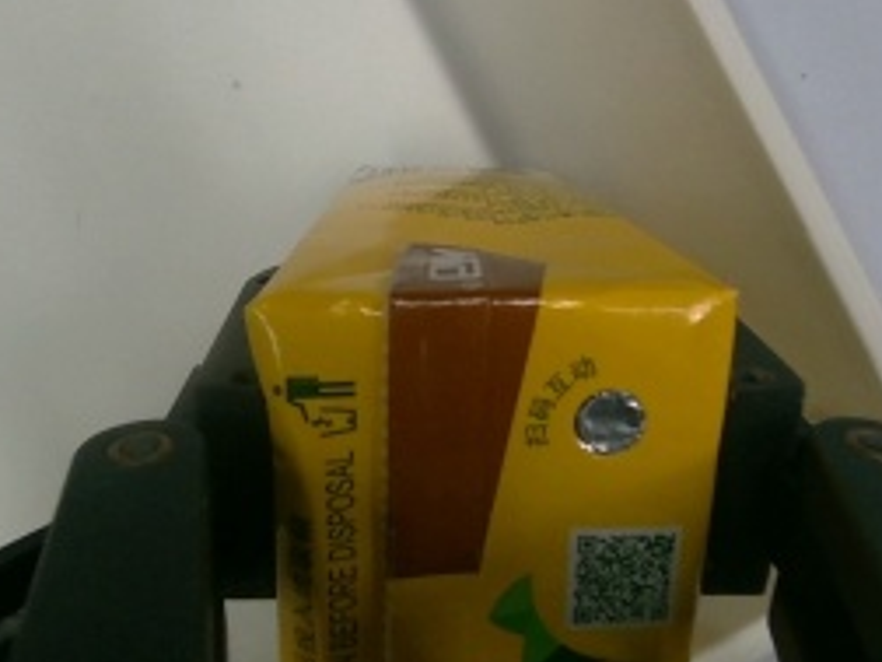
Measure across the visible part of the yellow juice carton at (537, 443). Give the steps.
Real size ≈ 4.2 cm
Opposite edges: (274, 443), (715, 443)
Size in the image = 715 - 274 = 441 px
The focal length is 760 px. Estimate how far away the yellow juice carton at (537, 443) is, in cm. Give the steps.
Distance = focal length · real size / size in the image = 760 · 4.2 / 441 = 7.2 cm
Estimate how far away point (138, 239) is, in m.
0.180
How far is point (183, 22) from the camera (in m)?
0.183
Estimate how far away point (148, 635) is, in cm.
5.2
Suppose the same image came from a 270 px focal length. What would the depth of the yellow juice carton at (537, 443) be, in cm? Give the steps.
Distance = focal length · real size / size in the image = 270 · 4.2 / 441 = 2.6 cm
